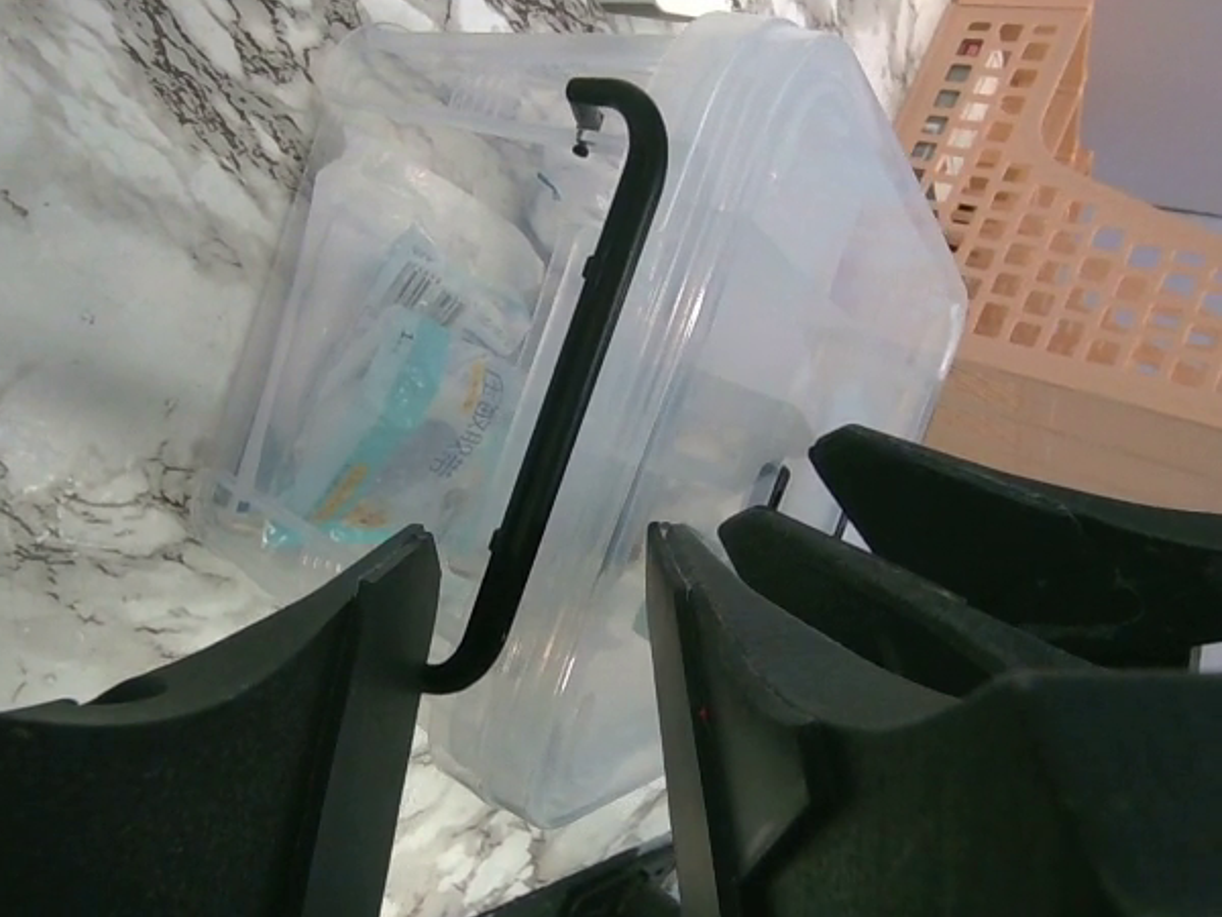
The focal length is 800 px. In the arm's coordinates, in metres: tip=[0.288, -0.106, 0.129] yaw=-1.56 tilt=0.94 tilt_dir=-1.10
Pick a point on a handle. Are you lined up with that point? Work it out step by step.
Handle: at (607, 272)
Where the gripper would land if lowered vertically: (539, 539)
Gap right in the picture ~ 0.012 m
Gap up in the picture ~ 0.050 m
Picture right, in the arm's axes = (cos(yaw), sin(yaw)) = (cos(-1.56), sin(-1.56)) = (0.011, -1.000)
Picture up, in the arm's axes = (-sin(yaw), cos(yaw)) = (1.000, 0.011)
Move = gap right * picture right + gap up * picture up = 0.012 * (0.011, -1.000) + 0.050 * (1.000, 0.011) = (0.050, -0.011) m
Goal = tip + move = (0.288, -0.106) + (0.050, -0.011) = (0.338, -0.117) m
Distance to move = sqrt(0.050**2 + (-0.011)**2) = 0.051 m
Lined up (within 0.02 m)? 0.051 >= 0.02, so no
